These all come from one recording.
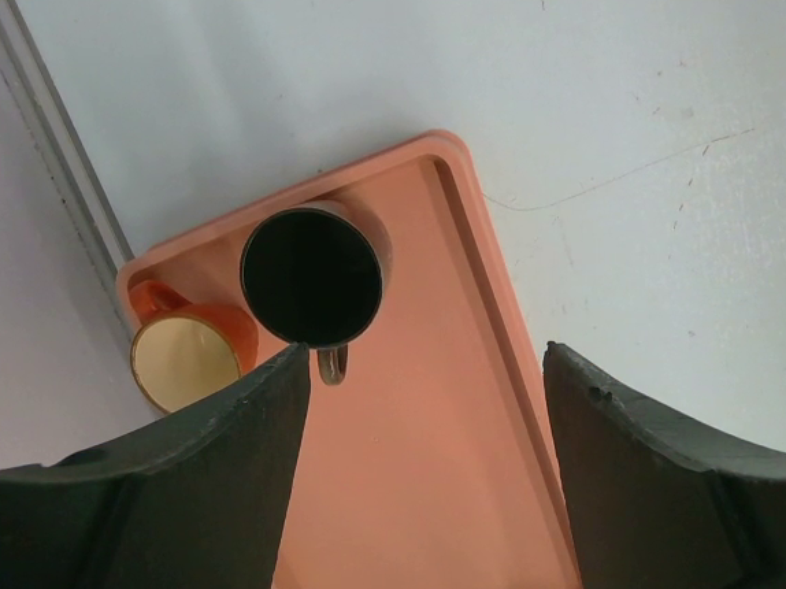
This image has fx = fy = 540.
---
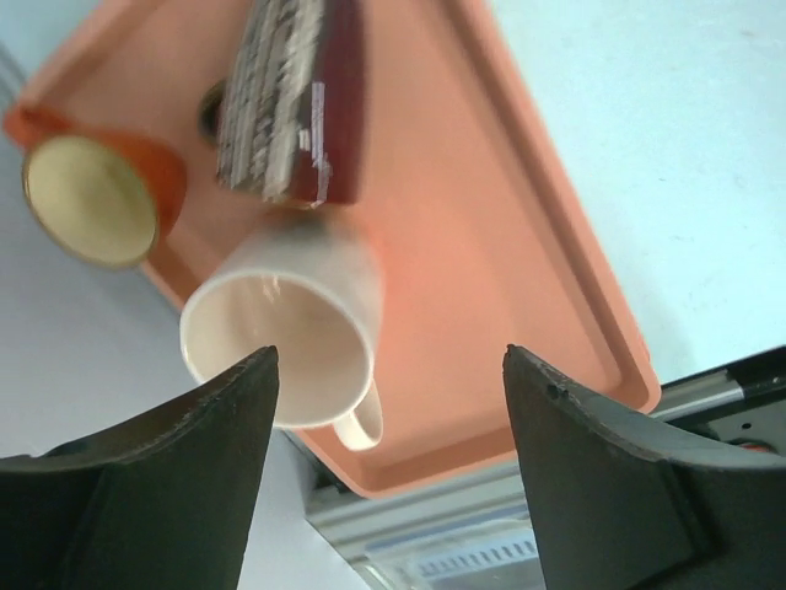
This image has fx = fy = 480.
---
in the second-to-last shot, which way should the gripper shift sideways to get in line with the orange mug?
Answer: Left.
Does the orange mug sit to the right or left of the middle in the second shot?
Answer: Left.
